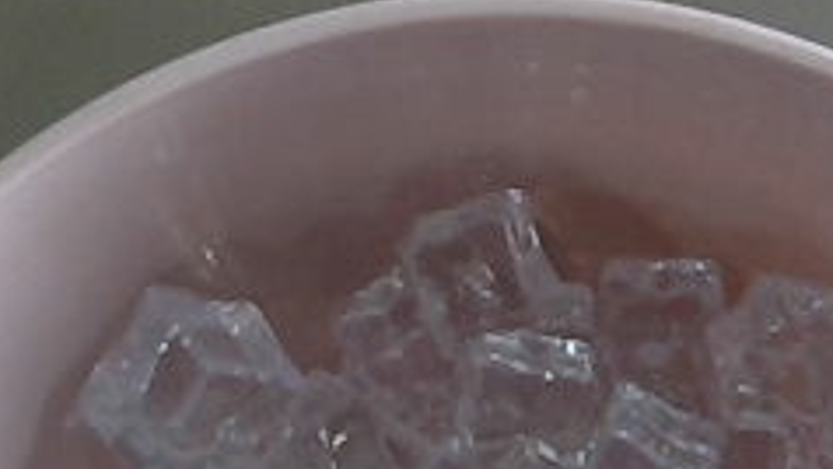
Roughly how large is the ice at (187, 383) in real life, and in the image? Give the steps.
Real size ~ 3.0 cm
Opposite edges: (119, 452), (260, 311)
Size in the image = sqrt((260 - 119)**2 + (452 - 311)**2) = 199 px
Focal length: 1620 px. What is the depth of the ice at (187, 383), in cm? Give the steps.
Distance = focal length * real size / size in the image = 1620 * 3.0 / 199 = 24.4 cm
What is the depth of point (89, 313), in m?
0.244
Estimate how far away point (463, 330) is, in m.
0.251
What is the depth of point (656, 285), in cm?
25.5
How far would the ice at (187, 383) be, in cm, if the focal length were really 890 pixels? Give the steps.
Distance = focal length * real size / size in the image = 890 * 3.0 / 199 = 13.4 cm
